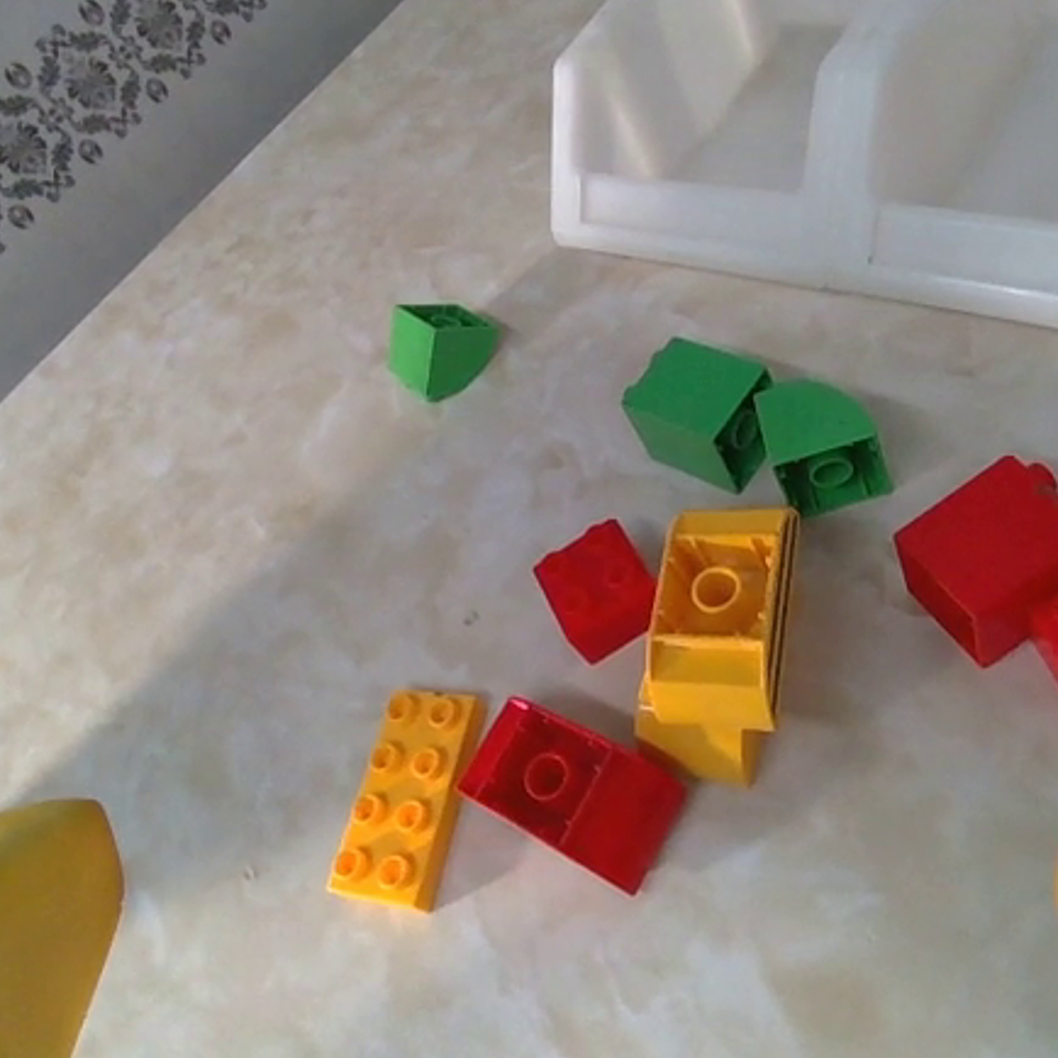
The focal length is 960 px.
Operator: Tell me how far into the scene the red brick located at (574,791) sits, measured from the camera. Measure in centimeters.
Robot: 25.8 cm
Operator: Estimate the distance between the camera and the yellow plate. Measure in centimeters.
Robot: 29.0 cm
Operator: Any idea how wide the yellow brick located at (713,635) is (centimeters)?
Robot: 3.4 cm
Operator: Need the yellow plate's length. Measure in centimeters.
Robot: 6.4 cm
Operator: Which one is closer to the lens, the yellow brick located at (713,635) or the green wedge, in this image?
Robot: the yellow brick
Operator: will need to grip the green wedge, how wide is it
Measure in centimeters.
Robot: 4.4 cm
